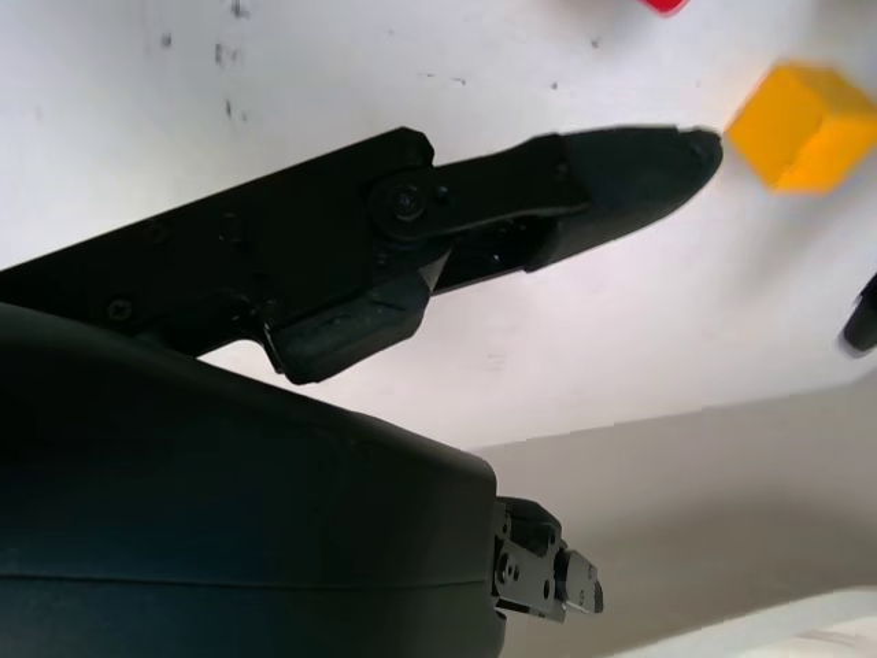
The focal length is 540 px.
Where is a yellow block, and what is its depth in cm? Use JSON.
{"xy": [802, 122], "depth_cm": 26.6}
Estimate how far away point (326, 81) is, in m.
0.23
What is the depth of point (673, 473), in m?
0.75
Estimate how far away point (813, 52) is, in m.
0.28
